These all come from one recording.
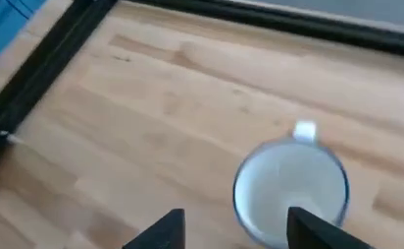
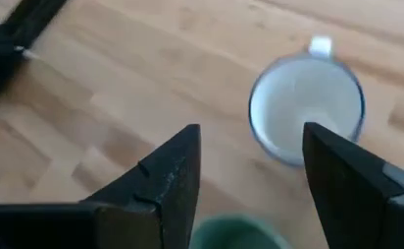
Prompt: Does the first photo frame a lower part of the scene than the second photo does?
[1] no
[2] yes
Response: [1]

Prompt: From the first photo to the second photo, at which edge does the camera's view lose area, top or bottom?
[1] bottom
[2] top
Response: [2]

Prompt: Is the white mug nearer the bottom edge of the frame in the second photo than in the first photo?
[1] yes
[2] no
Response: [2]

